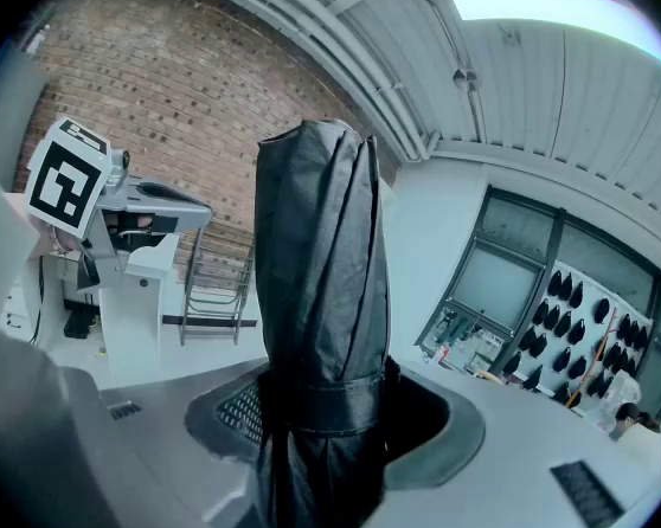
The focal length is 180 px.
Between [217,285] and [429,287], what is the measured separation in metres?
1.983

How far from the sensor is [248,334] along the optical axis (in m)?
1.515

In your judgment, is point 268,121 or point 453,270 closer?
point 268,121

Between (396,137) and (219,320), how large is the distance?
8.321 ft

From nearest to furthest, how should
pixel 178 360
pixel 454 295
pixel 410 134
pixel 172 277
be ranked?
pixel 178 360 < pixel 172 277 < pixel 410 134 < pixel 454 295

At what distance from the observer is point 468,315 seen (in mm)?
1560

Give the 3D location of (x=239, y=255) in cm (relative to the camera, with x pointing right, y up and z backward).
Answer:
(-73.9, 7.8, -137.6)

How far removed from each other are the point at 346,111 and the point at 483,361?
2.918 metres

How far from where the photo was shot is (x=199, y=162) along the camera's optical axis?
960 millimetres

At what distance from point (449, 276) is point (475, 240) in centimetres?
54.9

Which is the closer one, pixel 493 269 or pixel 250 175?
pixel 250 175

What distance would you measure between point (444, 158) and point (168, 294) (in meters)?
3.064

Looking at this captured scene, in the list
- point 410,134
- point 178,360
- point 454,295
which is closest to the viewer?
point 178,360

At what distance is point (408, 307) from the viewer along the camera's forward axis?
1.785m

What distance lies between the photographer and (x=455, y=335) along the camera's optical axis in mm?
1668

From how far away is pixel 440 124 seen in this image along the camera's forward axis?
1513mm

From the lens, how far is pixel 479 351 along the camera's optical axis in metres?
1.467

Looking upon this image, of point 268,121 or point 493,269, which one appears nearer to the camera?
point 268,121

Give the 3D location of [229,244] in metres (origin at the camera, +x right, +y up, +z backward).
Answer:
(-0.787, 0.158, -1.290)

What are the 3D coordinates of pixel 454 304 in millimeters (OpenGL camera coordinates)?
(1346, -433, -1678)

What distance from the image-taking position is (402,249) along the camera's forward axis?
194.5 centimetres

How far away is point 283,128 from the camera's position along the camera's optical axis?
1.189m

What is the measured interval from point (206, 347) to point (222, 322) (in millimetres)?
285
